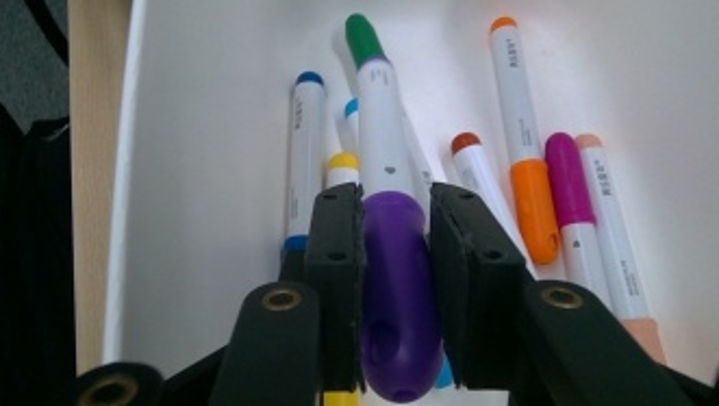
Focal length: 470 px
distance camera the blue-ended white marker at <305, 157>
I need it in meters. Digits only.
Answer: 0.211
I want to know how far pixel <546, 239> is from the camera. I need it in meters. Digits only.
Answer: 0.204
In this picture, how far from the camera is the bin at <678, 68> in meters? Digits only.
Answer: 0.192
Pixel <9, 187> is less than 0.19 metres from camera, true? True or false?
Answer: false
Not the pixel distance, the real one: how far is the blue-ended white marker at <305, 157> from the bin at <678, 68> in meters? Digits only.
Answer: 0.161
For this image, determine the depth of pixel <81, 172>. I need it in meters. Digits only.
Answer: 0.228
